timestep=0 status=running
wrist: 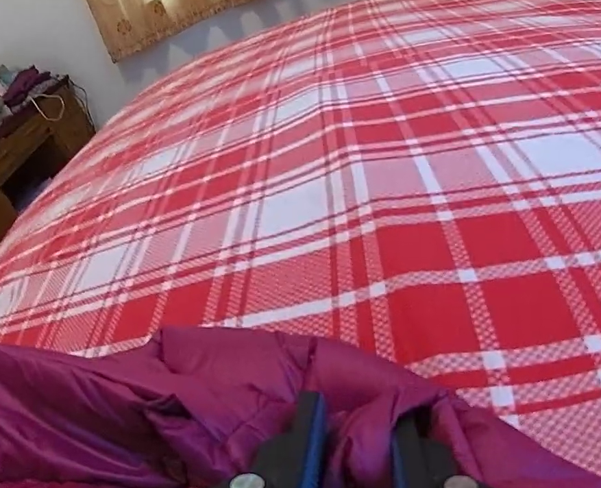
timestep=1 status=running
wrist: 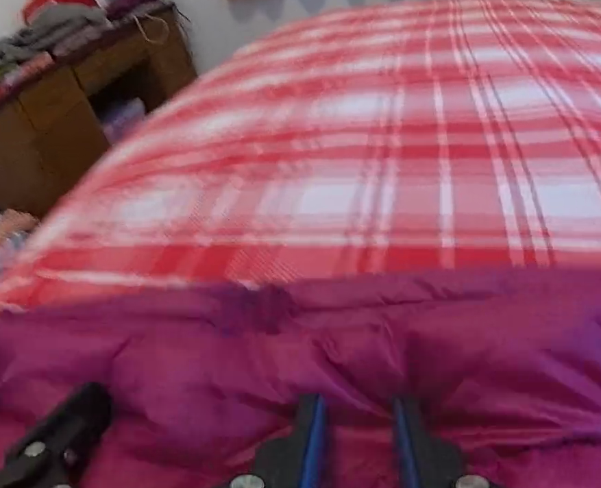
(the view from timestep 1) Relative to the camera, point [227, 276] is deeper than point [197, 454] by 14.2 cm.
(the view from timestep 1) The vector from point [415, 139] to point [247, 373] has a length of 26.3 cm.
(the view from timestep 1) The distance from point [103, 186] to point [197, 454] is 41.8 cm.
